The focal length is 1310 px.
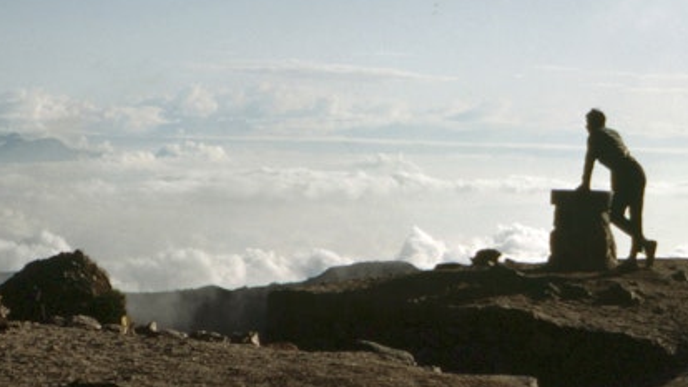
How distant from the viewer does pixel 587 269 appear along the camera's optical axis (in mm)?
19550

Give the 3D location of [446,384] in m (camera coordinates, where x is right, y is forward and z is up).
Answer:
(0.86, 11.00, -1.61)

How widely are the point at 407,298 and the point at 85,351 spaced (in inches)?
270

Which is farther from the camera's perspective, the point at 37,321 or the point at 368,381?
the point at 37,321

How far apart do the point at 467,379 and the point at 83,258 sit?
509cm

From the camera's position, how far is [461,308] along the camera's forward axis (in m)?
16.8

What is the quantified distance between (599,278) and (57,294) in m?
8.11

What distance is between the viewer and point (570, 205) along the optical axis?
766 inches

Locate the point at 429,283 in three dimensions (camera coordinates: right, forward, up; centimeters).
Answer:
(122, 1859, -128)

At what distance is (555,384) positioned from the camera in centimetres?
1599

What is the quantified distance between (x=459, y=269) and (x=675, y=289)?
3.24m

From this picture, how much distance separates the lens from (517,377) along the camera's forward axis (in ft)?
40.3

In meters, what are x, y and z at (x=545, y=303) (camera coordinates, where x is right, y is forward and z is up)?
(2.65, 17.08, -1.44)

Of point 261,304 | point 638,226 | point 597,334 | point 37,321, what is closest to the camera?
point 37,321

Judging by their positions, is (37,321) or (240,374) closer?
(240,374)

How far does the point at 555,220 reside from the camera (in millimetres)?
19765

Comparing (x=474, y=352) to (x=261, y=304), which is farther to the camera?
(x=261, y=304)

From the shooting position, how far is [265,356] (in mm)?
11745

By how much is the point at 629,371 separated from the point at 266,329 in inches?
232

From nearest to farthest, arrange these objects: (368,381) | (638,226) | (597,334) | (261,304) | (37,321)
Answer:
(368,381) < (37,321) < (597,334) < (638,226) < (261,304)

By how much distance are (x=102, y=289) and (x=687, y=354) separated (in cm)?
699

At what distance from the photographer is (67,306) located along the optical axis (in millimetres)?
14208

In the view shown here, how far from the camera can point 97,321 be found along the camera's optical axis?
44.1 ft
